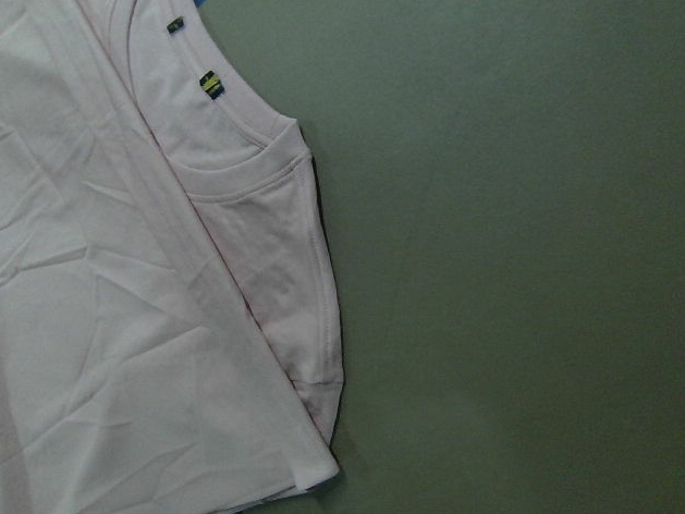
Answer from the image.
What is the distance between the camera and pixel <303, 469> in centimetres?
Pixel <303, 469> sits about 28.8 cm away.
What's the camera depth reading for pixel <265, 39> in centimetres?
The depth is 30.0 cm.
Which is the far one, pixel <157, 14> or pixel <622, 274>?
The more distant is pixel <157, 14>.
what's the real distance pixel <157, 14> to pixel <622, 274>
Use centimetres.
About 31.3 cm apart.
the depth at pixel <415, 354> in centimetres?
The camera is 27.1 cm from pixel <415, 354>.
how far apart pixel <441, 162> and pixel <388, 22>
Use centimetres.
Looks like 8.4 cm.
